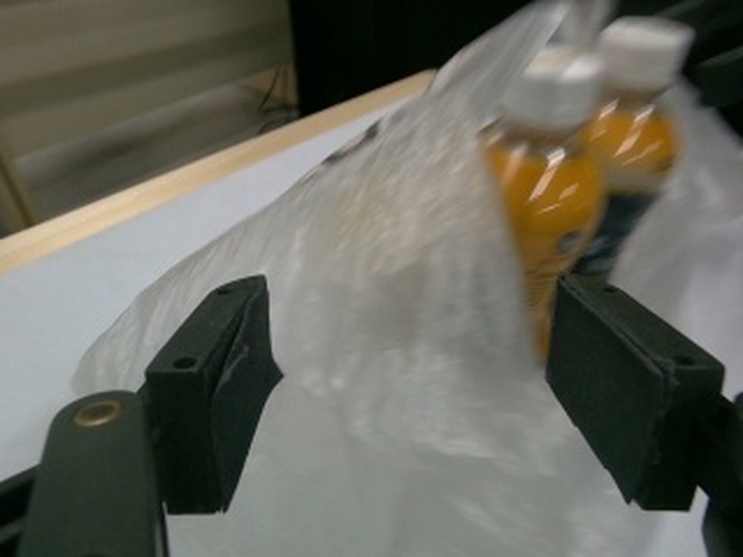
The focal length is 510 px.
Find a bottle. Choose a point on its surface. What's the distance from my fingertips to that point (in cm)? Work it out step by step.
Where the fingertips would meet: pixel (405, 312), depth ~ 11.4 cm
Bottle: pixel (544, 172), depth ~ 17.4 cm
Forward = object depth - fingertip depth = 17.4 - 11.4 = 6.0 cm
Right of the fingertips ~ 5.3 cm
Down from the fingertips ~ -4.4 cm
Distance = sqrt(forward**2 + right**2 + down**2) = sqrt(6.0**2 + 5.3**2 + (-4.4)**2) = 9.1 cm
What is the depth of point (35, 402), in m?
0.252
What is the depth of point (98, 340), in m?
0.284
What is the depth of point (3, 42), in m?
1.162
